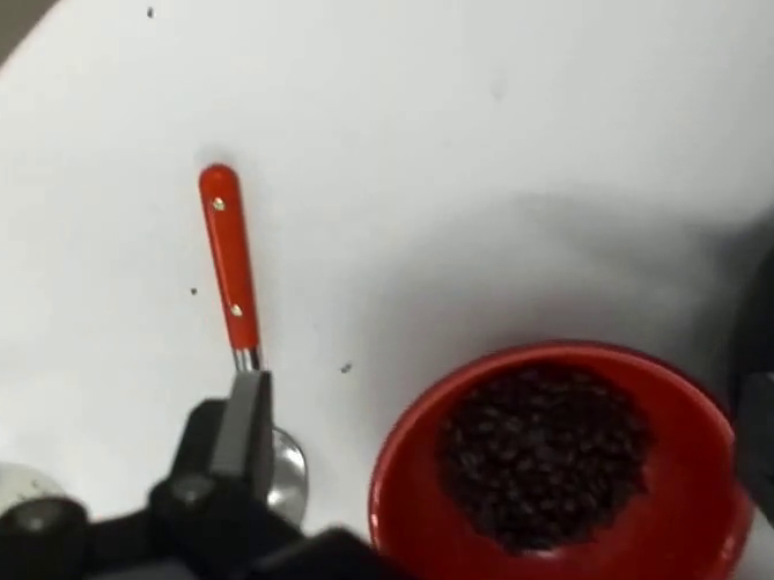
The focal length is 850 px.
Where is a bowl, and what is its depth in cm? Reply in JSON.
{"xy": [672, 541], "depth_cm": 37.4}
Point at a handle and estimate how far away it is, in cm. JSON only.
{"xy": [220, 180], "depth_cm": 37.2}
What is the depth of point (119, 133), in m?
0.37
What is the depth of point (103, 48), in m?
0.36
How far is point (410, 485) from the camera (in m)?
0.40
